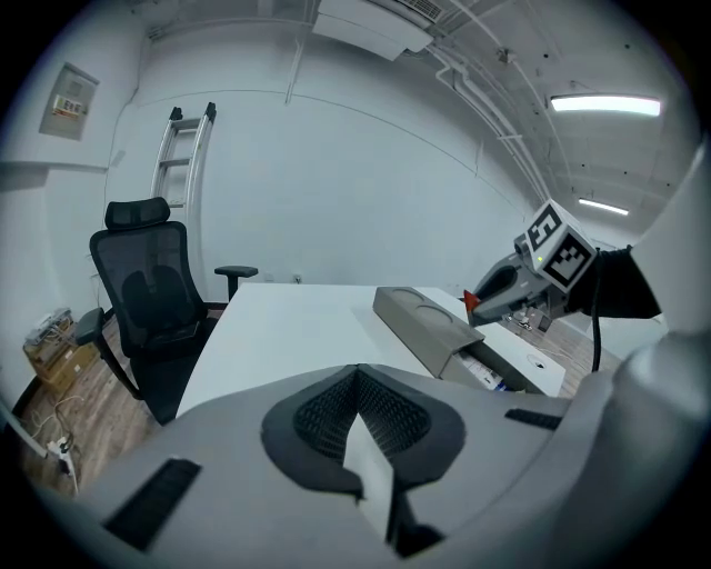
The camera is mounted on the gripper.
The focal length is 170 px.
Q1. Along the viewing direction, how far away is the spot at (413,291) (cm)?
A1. 44.1

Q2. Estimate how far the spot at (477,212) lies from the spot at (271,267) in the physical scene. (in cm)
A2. 295.8

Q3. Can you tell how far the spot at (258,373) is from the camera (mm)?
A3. 208

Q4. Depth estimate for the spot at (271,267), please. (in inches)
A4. 61.5

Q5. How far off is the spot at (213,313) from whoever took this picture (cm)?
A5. 143.7

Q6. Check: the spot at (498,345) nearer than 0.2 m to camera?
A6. Nope.

